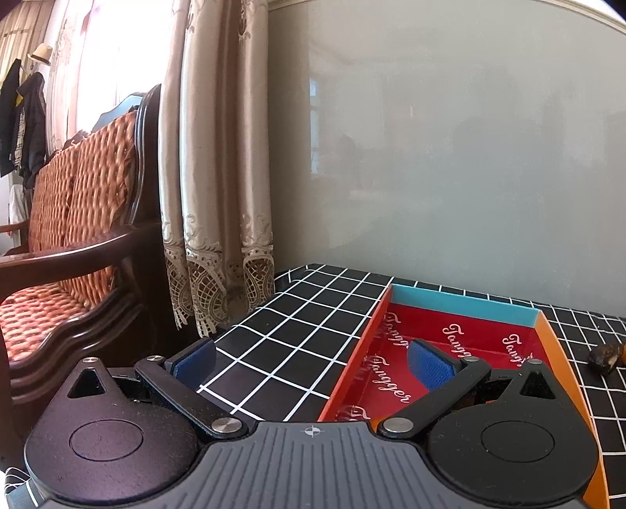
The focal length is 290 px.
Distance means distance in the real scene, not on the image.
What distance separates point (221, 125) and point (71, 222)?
66.5 centimetres

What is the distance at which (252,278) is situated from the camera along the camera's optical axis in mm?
533

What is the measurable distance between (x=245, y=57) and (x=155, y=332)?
0.588 meters

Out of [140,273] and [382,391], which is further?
[140,273]

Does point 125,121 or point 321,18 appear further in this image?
point 125,121

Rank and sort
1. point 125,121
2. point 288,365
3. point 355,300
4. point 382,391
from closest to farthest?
point 382,391 → point 288,365 → point 355,300 → point 125,121

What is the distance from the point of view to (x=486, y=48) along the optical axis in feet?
0.990

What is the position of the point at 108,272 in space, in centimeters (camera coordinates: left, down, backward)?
(45.7, 0.6, -53.8)

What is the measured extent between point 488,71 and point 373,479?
20.28 inches

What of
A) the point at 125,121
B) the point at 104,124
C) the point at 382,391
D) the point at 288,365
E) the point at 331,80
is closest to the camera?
the point at 382,391

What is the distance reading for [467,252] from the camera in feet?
1.404

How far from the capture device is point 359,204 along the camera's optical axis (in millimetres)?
488

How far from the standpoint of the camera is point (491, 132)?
0.353 metres

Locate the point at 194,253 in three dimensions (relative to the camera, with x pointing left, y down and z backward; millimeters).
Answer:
(199, -27, -464)

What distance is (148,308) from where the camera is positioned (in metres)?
0.559

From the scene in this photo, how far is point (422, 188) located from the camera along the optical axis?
0.433 metres

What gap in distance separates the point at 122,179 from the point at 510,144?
29.09 inches

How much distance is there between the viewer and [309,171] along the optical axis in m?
0.510

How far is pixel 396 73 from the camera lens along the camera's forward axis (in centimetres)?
38.6

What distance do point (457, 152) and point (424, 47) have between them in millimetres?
187

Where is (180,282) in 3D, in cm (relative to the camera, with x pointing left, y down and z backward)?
(24.4, 2.4, -50.0)

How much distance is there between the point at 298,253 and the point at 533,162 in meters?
0.456

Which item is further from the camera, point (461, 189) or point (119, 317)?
point (119, 317)
